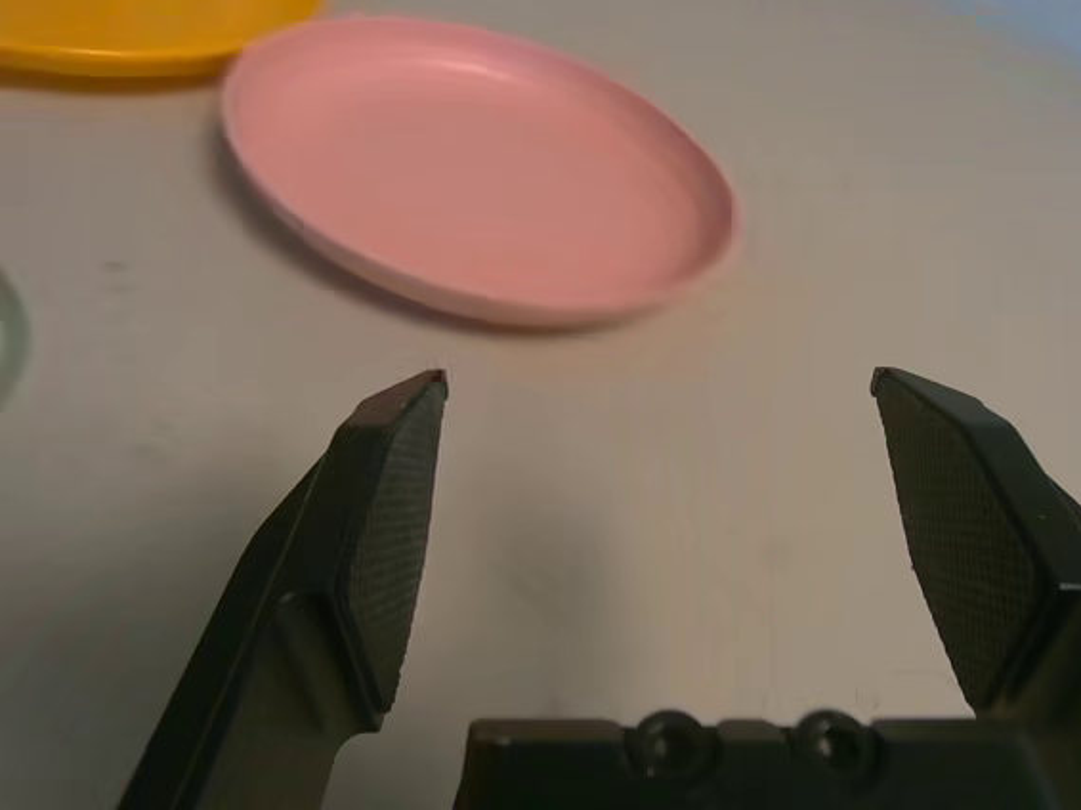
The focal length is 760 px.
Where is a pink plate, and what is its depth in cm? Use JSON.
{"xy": [476, 172], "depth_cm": 30.6}
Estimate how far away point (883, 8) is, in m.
0.639
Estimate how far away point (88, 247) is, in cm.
22.3
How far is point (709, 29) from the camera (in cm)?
49.8
